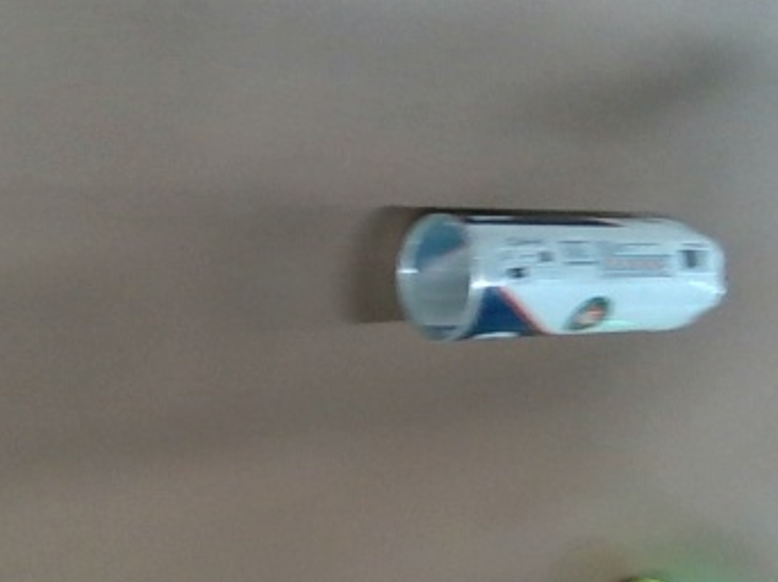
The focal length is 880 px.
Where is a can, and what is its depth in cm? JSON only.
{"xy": [478, 276], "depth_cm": 48.0}
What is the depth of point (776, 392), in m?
0.79
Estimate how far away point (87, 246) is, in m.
0.45
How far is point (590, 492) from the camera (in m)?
0.73
